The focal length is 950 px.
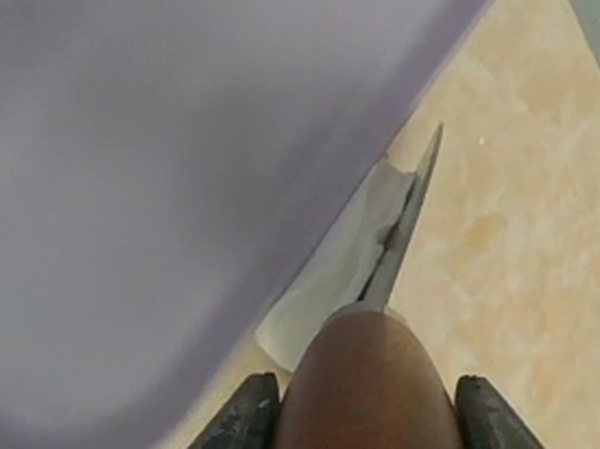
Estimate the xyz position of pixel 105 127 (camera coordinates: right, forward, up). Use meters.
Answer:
(-0.041, 0.212, 0.021)

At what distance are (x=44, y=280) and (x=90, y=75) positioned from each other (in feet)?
0.150

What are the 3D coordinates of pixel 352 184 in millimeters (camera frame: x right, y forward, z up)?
(15, 263, 11)

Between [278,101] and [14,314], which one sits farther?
[278,101]

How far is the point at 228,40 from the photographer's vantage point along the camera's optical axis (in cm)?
22.6

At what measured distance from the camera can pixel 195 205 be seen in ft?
0.767

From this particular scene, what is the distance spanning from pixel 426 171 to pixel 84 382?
11.7 cm

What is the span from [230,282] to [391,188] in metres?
0.055

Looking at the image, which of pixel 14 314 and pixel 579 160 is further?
pixel 579 160

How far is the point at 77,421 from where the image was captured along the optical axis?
22.8 cm

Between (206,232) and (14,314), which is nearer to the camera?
(14,314)

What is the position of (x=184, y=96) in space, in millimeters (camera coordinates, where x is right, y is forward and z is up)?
(-26, 223, 29)

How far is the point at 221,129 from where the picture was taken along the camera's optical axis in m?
0.232

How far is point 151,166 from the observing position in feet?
0.730

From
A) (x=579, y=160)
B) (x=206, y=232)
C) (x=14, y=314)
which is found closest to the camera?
(x=14, y=314)

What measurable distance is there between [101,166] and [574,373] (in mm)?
261

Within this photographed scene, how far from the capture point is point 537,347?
1.225 feet

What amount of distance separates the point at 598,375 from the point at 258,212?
0.776 ft

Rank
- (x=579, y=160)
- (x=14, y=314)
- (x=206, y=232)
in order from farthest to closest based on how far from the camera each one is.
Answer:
1. (x=579, y=160)
2. (x=206, y=232)
3. (x=14, y=314)

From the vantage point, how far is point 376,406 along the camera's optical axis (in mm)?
115

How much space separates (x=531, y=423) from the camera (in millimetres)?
389

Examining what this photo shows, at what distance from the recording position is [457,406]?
122mm

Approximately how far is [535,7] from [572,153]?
0.066 m
